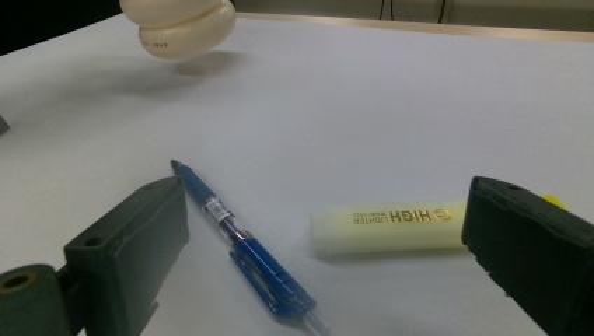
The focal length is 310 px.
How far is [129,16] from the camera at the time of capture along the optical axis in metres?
0.28

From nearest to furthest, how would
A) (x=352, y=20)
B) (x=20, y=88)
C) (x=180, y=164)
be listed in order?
(x=180, y=164)
(x=20, y=88)
(x=352, y=20)

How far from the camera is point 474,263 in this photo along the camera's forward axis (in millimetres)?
139

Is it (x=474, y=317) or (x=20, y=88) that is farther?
(x=20, y=88)

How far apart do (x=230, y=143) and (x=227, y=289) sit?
0.379 feet

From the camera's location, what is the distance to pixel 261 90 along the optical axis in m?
0.29

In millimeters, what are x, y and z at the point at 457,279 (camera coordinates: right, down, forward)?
(71, 50, 134)

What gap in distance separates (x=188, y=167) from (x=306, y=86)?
140mm

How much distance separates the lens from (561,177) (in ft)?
0.57

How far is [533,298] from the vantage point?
0.07m

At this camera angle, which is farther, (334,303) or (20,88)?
(20,88)

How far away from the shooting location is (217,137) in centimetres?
23.4

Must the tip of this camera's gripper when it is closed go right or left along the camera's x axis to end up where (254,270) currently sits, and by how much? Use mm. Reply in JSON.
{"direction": "left", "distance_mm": 28}

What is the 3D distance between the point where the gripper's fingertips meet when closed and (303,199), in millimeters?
68

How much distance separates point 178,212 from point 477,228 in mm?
83

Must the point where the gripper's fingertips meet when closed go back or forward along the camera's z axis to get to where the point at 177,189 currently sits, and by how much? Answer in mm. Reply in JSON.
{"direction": "back", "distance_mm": 31}

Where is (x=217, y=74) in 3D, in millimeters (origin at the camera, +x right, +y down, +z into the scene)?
(-84, -99, 325)

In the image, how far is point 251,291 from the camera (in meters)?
0.14

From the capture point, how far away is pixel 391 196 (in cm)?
17.4

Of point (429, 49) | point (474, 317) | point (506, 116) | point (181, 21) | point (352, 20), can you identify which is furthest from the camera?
point (352, 20)

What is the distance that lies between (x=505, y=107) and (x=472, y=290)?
16.4cm

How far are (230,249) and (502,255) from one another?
0.12 metres

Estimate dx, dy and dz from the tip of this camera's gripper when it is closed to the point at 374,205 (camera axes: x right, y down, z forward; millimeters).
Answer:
(30, 12, 41)

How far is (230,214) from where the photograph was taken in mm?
163

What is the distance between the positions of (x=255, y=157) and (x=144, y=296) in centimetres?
15.0

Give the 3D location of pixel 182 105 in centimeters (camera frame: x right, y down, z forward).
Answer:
(-10.5, -5.7, 28.0)
